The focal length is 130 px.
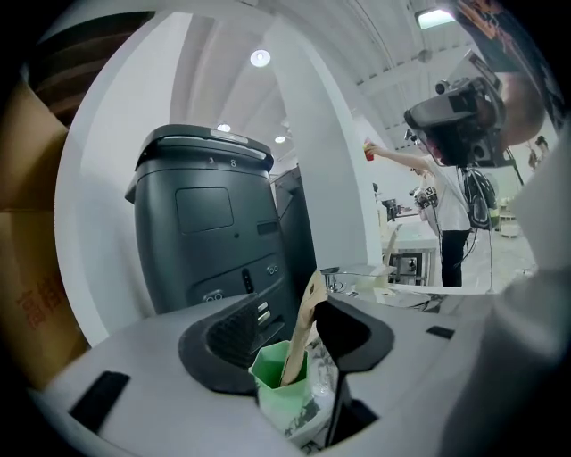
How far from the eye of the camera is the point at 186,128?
0.883 feet

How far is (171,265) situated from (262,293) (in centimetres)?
30.4

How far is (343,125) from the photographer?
1.330ft

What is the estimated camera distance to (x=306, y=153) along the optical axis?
1.779 feet

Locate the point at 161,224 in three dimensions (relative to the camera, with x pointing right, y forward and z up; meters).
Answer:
(-0.317, 0.273, 0.010)

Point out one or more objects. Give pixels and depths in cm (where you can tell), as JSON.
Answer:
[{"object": "wooden toothbrush", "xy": [299, 344]}, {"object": "dark grey machine", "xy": [210, 223], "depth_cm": 36.2}, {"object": "green cup", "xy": [277, 386]}]

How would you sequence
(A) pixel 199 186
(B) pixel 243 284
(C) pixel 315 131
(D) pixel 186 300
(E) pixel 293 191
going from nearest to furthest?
(D) pixel 186 300 < (A) pixel 199 186 < (B) pixel 243 284 < (C) pixel 315 131 < (E) pixel 293 191

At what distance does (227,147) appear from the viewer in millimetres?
385

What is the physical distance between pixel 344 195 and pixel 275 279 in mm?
412

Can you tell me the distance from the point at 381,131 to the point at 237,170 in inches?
135.70

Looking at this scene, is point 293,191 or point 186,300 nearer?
point 186,300

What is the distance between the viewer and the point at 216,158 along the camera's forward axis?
1.268 ft

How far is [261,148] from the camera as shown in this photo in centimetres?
46.0

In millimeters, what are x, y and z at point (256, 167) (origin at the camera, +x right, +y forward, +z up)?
(-119, 513, 247)

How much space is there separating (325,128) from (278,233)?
47.2 cm

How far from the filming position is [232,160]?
430mm

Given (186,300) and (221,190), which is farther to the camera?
(221,190)

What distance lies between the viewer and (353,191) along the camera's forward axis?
0.422 metres
